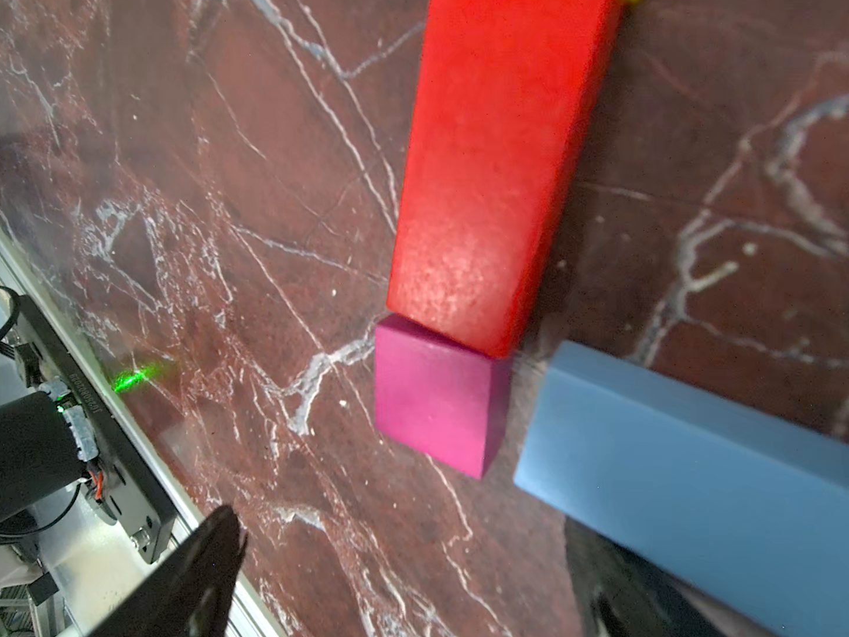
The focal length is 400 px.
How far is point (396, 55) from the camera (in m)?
0.09
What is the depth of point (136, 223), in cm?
17.7
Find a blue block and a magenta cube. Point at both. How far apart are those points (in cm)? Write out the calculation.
Blue block: pixel (813, 533), depth ≈ 5.9 cm
Magenta cube: pixel (442, 387), depth ≈ 8.9 cm
Offset across the image ≈ 5.4 cm
Depth offset = 8.9 − 5.9 = 3.0 cm
Straight-line distance = √(offset across the image² + depth offset²) = √(5.4² + 3.0²) = 6.2 cm
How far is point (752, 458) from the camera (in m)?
0.06
